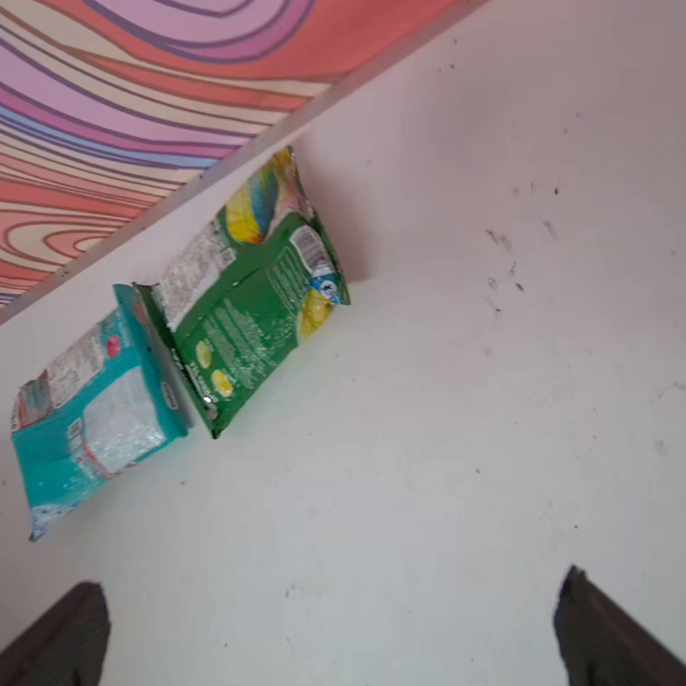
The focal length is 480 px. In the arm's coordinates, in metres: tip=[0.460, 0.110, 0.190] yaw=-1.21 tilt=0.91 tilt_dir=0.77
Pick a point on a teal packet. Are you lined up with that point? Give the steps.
Teal packet: at (94, 419)
Where the gripper would land if it went straight down: (492, 555)
Error right in the image ≈ -0.270 m
Error up in the image ≈ 0.080 m
Image right, in the arm's axes = (cos(yaw), sin(yaw)) = (cos(-1.21), sin(-1.21)) = (0.353, -0.936)
Image up, in the arm's axes = (-sin(yaw), cos(yaw)) = (0.936, 0.353)
Move = error right × image right + error up × image up = -0.270 × (0.353, -0.936) + 0.080 × (0.936, 0.353) = (-0.020, 0.281) m
New position = tip + move = (0.460, 0.110) + (-0.020, 0.281) = (0.440, 0.391) m
Distance to move = √((-0.020)² + 0.281²) = 0.282 m
Lined up (within 0.02 m)? 0.282 ≥ 0.02, so no
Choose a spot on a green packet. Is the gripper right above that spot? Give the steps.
Green packet: at (252, 307)
Where the gripper would land if it went straight down: (492, 555)
Error right in the image ≈ -0.127 m
Error up in the image ≈ 0.136 m
Image right, in the arm's axes = (cos(yaw), sin(yaw)) = (cos(-1.21), sin(-1.21)) = (0.353, -0.936)
Image up, in the arm's axes = (-sin(yaw), cos(yaw)) = (0.936, 0.353)
Move = error right × image right + error up × image up = -0.127 × (0.353, -0.936) + 0.136 × (0.936, 0.353) = (0.082, 0.167) m
New position = tip + move = (0.460, 0.110) + (0.082, 0.167) = (0.542, 0.277) m
Distance to move = √(0.082² + 0.167²) = 0.186 m
Lined up (within 0.02 m)? 0.186 ≥ 0.02, so no
